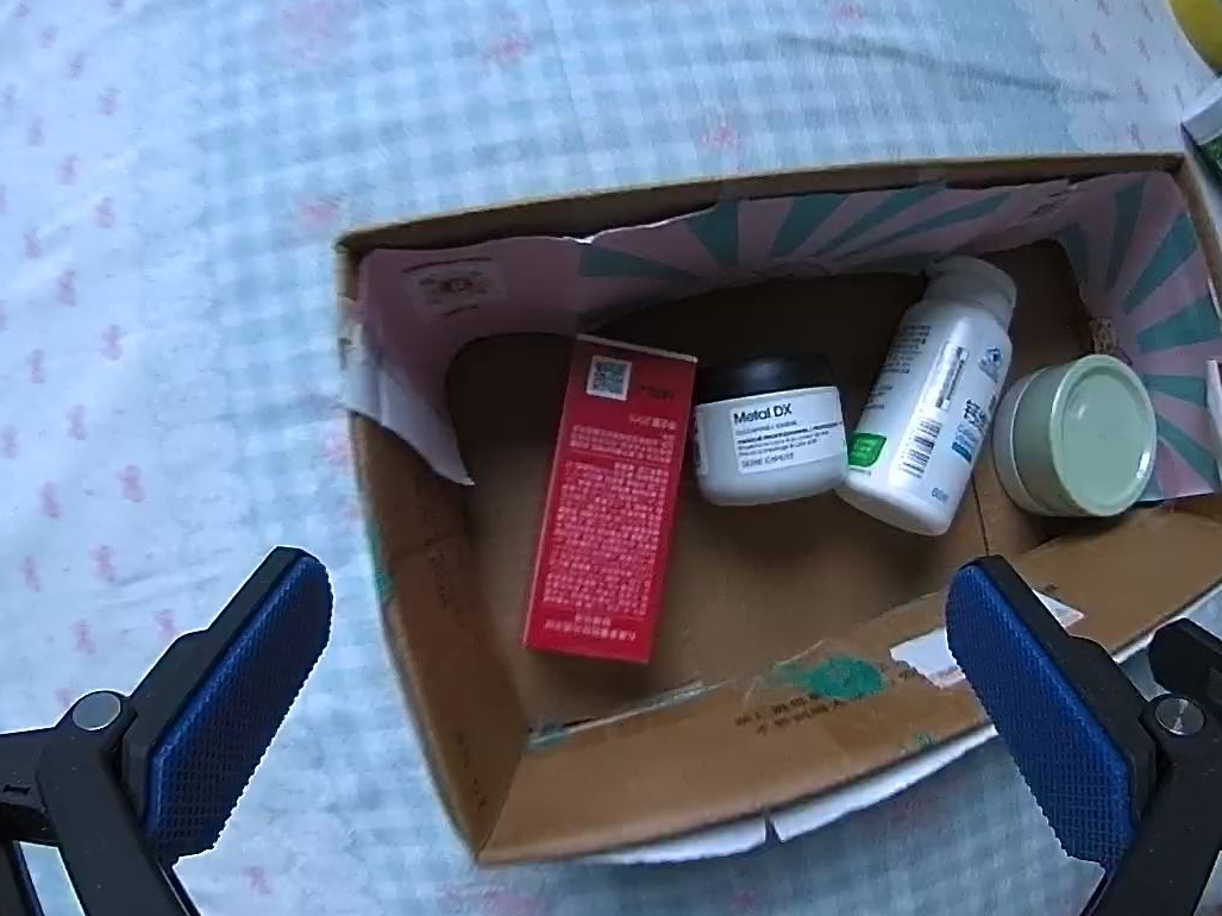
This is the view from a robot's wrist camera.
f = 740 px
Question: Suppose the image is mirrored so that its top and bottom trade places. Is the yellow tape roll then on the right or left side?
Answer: Right

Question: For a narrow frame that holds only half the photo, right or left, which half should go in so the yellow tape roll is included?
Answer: Right

